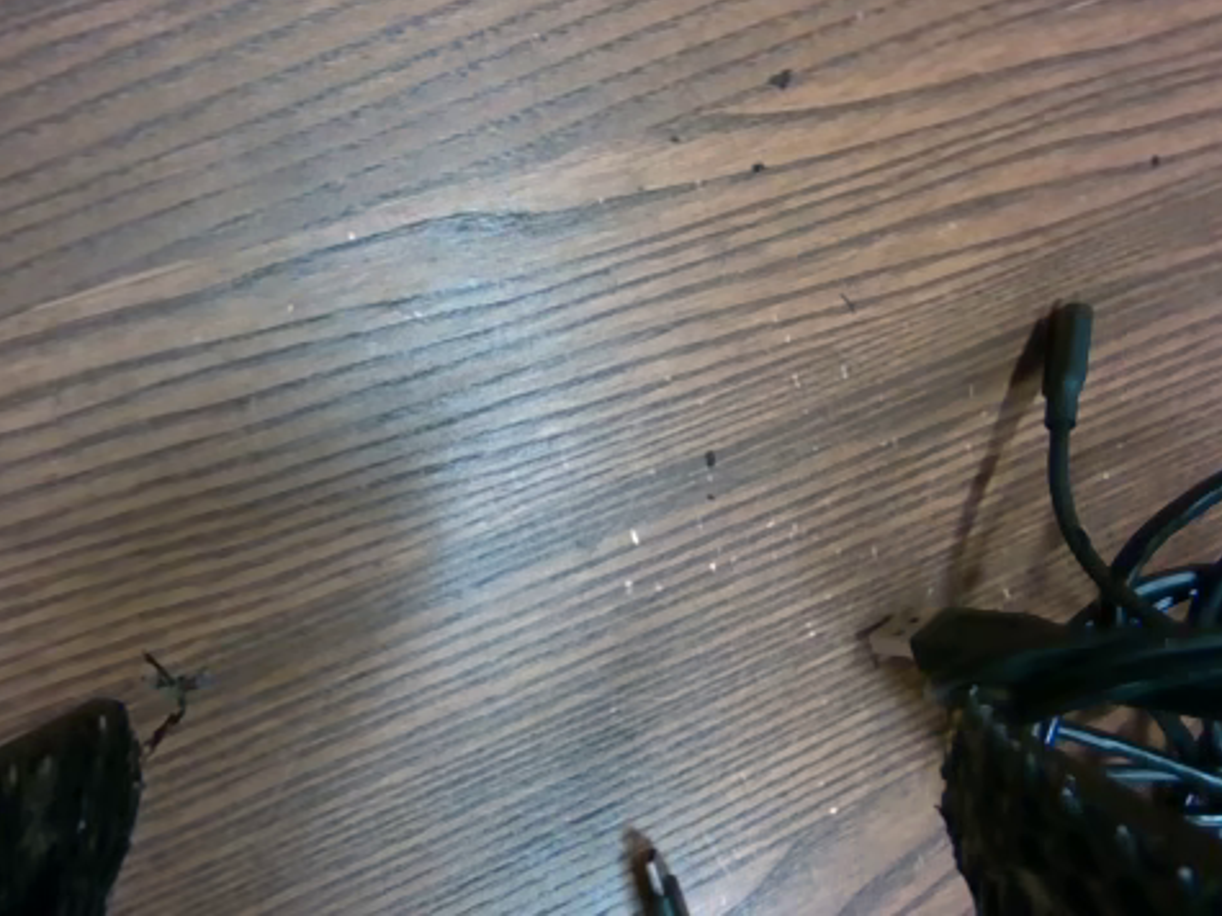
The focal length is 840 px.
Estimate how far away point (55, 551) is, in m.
0.158
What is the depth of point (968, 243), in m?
0.207
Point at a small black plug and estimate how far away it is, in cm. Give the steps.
Pixel: (1074, 315)
Endpoints: (1059, 429), (1071, 304)
Span in pixels = sqrt((1071 - 1059)^2 + (429 - 304)^2) = 126 px
True span: about 3.2 cm
Distance from the camera = focal length * true span / span in pixels = 840 * 3.2 / 126 = 21.3 cm
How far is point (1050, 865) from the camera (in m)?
0.076
